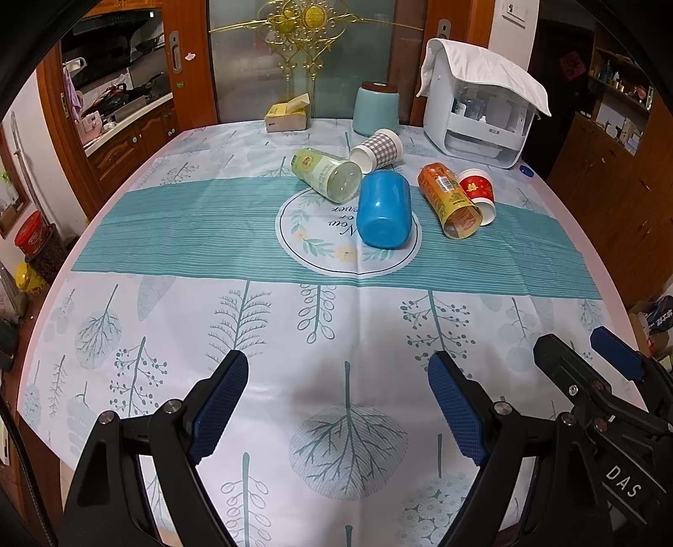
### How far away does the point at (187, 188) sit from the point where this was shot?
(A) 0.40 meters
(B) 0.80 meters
A

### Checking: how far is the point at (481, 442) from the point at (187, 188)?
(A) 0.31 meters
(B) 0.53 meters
B

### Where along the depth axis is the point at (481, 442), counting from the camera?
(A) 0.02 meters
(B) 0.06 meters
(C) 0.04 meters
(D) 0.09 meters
B

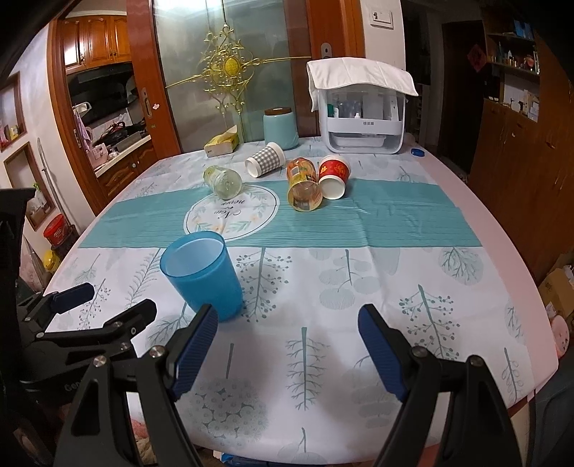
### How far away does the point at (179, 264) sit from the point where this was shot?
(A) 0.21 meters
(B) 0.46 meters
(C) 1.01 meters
A

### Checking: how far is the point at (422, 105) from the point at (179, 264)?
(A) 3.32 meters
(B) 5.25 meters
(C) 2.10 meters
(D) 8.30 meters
A

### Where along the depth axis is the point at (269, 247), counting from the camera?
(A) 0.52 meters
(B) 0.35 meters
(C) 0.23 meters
B

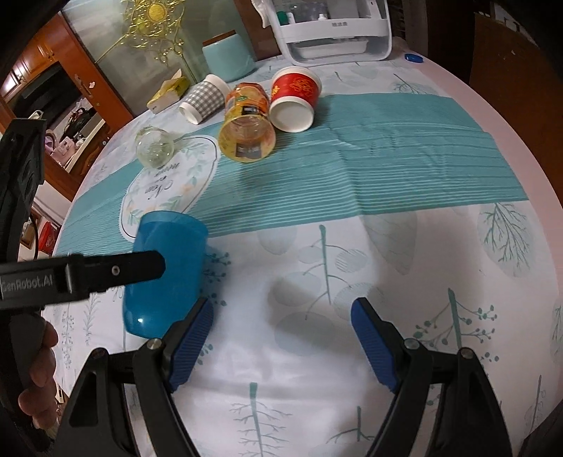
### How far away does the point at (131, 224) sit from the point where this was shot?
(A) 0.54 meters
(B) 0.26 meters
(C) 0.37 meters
B

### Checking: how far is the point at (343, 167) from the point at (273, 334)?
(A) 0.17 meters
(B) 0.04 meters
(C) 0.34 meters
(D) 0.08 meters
A

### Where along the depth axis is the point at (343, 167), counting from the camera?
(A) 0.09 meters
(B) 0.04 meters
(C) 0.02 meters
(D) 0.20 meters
D

